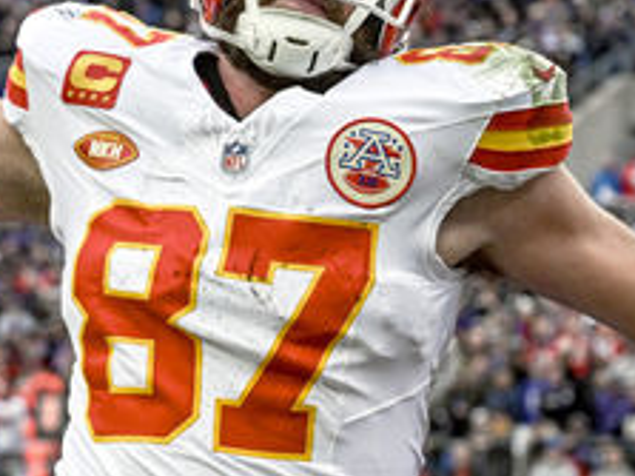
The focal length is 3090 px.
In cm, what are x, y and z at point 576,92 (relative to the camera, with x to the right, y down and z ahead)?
(273, -153, 3277)

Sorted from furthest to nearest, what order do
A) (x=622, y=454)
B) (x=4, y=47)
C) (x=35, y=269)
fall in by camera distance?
(x=4, y=47)
(x=35, y=269)
(x=622, y=454)

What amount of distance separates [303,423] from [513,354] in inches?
841

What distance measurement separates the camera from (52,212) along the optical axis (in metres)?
3.95

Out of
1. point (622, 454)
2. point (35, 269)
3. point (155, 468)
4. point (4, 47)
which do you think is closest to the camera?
point (155, 468)

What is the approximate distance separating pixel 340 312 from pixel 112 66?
430 mm

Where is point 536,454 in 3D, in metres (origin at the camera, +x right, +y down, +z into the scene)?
(1.65, 1.63, 23.46)

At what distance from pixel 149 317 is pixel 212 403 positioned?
0.13 metres

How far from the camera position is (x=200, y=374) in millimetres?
3741

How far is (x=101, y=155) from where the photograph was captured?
12.6 ft

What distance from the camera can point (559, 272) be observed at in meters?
3.91

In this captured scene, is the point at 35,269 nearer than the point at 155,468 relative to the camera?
No

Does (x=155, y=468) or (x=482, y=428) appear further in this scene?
(x=482, y=428)

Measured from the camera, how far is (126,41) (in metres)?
3.90

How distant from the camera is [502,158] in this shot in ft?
12.5

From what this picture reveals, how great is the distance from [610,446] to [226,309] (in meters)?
19.3

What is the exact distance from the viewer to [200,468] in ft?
12.2

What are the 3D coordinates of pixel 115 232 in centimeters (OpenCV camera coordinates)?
(-25, -1, 381)

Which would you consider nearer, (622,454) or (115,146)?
(115,146)

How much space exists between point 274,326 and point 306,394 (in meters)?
0.10

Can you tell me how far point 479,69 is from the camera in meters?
3.83

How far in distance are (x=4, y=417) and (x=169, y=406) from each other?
68.6 ft

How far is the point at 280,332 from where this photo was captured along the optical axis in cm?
372
